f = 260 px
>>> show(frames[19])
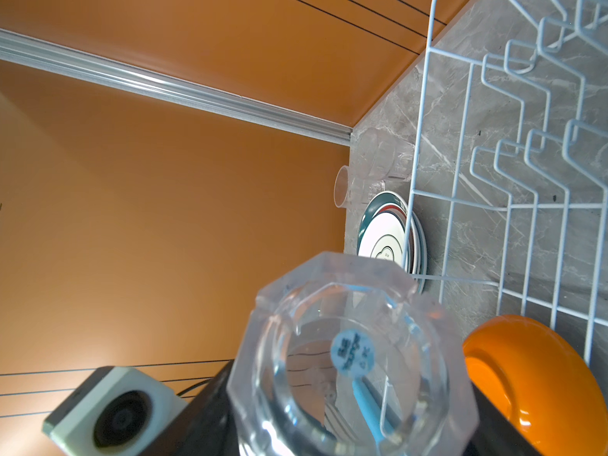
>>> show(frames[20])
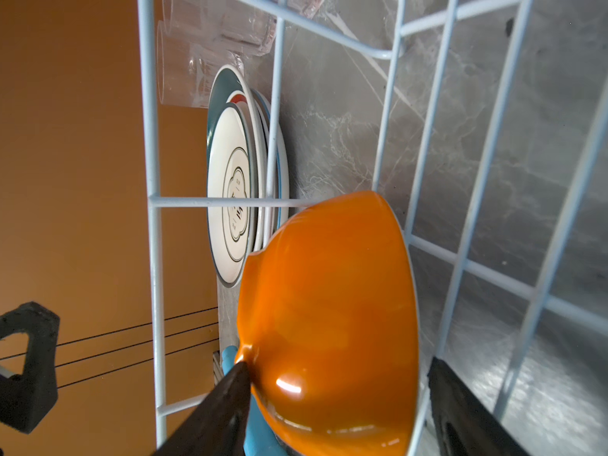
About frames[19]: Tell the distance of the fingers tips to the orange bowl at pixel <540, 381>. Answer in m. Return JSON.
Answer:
{"value_m": 0.18}
